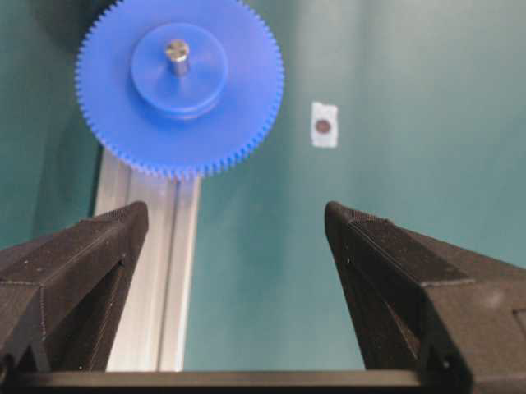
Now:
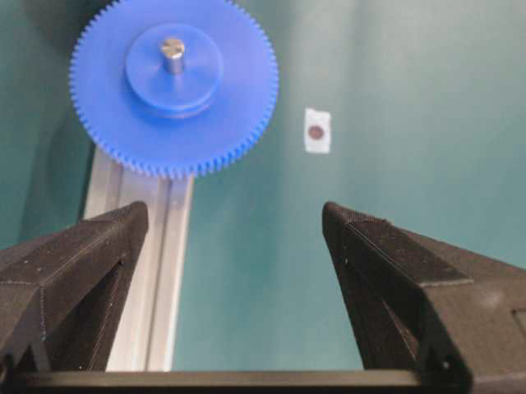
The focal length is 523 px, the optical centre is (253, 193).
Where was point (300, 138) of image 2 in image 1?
[307, 132]
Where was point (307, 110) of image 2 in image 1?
[314, 103]
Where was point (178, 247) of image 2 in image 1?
[187, 246]
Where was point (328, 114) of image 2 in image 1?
[335, 107]
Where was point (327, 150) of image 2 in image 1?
[334, 144]
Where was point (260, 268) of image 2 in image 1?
[268, 265]
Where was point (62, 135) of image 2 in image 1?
[70, 136]
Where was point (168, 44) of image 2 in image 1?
[173, 47]
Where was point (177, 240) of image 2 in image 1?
[186, 240]
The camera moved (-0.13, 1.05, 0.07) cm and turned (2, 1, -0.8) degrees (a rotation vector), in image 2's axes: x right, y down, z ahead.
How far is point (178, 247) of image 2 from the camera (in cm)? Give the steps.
Match in image 1: (187, 246)
Lens distortion: small
Corrected for the turn = (187, 246) rotated by (-2, -1, 0.8) degrees = (177, 264)
Shift in y = 264 - 247 = 17 px
Pixels from centre = 264 - 193 = 71 px
Depth = (focal length × move down - pixels from centre × move ahead) / shift = (523 × 1.05 - 71 × 0.07) / 17 = (549.15 - 4.97) / 17 = 544.18 / 17 = 32.0 cm
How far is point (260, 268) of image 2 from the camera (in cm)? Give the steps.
Match in image 1: (268, 265)
Lens distortion: small
Corrected for the turn = (268, 265) rotated by (-2, -1, 0.8) degrees = (258, 284)
Shift in y = 284 - 268 = 16 px
Pixels from centre = 284 - 193 = 91 px
Depth = (focal length × move down - pixels from centre × move ahead) / shift = (523 × 1.05 - 91 × 0.07) / 16 = (549.15 - 6.37) / 16 = 542.78 / 16 = 33.9 cm
